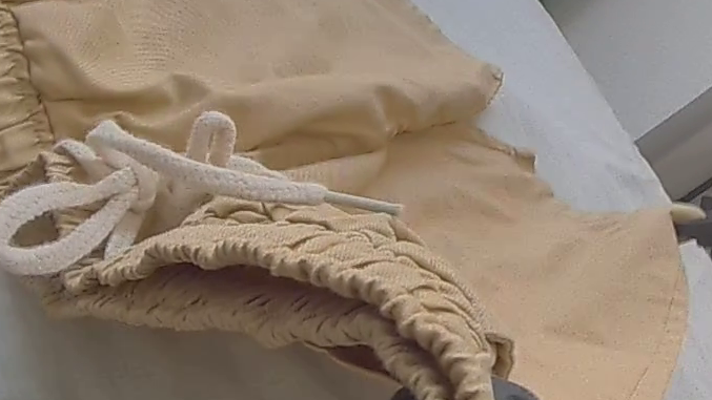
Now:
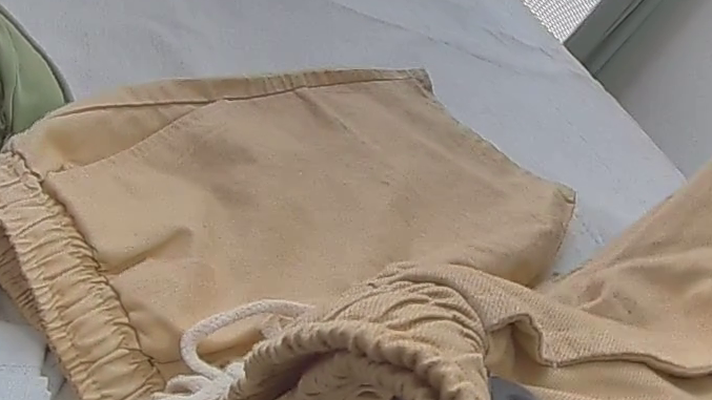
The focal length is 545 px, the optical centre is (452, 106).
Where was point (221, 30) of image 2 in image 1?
out of view
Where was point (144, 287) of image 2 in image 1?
[46, 18]
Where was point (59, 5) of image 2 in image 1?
out of view
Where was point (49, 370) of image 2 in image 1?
out of view
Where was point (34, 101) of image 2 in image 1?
out of view
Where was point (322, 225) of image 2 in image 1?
[243, 23]
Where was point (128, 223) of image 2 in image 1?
out of view
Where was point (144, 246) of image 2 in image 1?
out of view
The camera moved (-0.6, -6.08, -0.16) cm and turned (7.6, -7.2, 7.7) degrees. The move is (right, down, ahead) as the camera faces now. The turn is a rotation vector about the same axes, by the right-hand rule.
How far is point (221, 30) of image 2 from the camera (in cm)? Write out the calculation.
Match in image 1: out of view, so can't triangulate
Estimated depth: about 41.8 cm
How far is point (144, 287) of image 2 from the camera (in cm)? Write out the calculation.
Match in image 1: (46, 18)
Lens distortion: too large to triangulate
Estimated depth: about 18.7 cm
